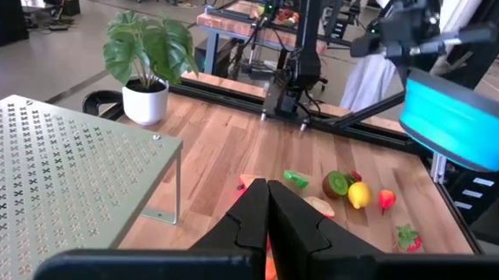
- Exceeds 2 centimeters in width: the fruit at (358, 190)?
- Yes.
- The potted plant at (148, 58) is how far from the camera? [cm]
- I'd estimate 48.7 centimeters.
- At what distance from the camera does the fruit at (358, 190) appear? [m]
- Looks like 0.513 meters.
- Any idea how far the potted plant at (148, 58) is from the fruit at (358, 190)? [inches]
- Approximately 17.5 inches.
